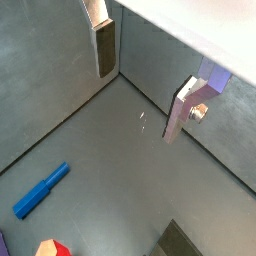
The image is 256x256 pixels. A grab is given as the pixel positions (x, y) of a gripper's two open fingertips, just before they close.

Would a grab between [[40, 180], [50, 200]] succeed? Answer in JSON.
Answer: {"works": true}

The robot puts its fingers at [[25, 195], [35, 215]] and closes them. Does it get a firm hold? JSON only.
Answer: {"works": true}

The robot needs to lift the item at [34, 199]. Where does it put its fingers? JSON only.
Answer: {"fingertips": [[33, 180], [47, 211]]}

